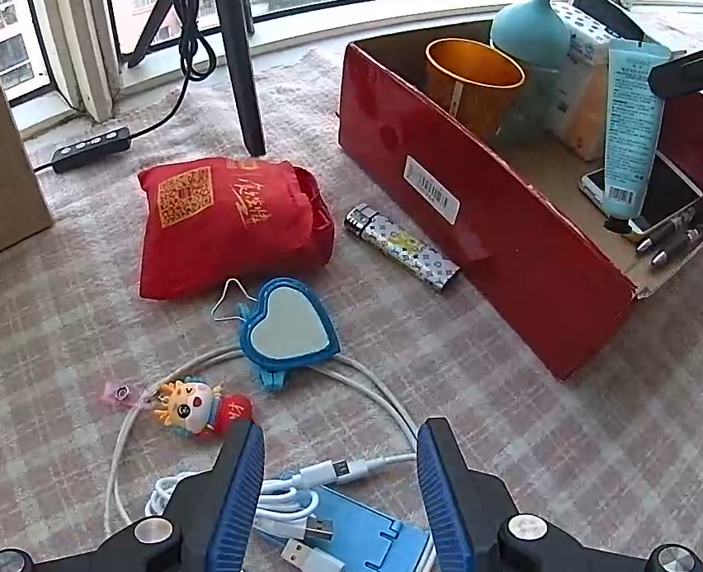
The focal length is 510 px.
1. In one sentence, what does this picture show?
It shows your gripper over a plaid cloth scattered with small items such as a red pouch, a lighter, a figurine and white cables, beside an open red box of belongings.
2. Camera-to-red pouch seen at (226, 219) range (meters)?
0.28 m
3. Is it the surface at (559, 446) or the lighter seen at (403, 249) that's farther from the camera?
The lighter seen at (403, 249)
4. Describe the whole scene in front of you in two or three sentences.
A plaid cloth near a window holds a red pouch, a patterned lighter, a blue heart-shaped item, a small cartoon figurine and some white cables. On the right, an open red box contains an orange-gold cup, a light blue tube, pens and other items. The two fingers of your gripper reach in from the bottom, near a blue plastic object and the cables.
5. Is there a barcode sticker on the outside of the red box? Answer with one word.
Yes
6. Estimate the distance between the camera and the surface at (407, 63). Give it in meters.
0.36 m
